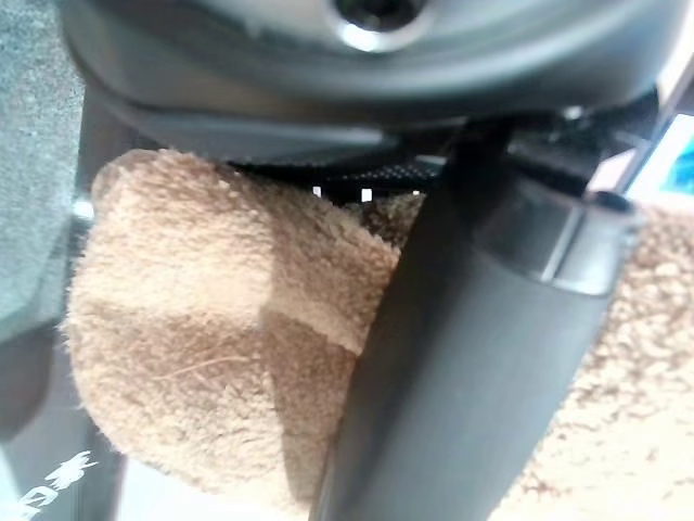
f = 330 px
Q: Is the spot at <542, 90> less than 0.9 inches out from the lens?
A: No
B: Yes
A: A
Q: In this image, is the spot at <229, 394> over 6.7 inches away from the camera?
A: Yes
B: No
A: B
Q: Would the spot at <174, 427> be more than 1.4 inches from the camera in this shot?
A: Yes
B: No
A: A
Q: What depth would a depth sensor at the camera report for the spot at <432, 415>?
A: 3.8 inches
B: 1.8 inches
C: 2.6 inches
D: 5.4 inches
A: C
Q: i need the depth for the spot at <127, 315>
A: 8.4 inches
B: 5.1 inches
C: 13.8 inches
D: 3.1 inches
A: D
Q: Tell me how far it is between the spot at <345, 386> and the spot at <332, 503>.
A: 1.1 inches
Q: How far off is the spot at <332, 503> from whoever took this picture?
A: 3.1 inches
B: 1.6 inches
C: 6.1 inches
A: A
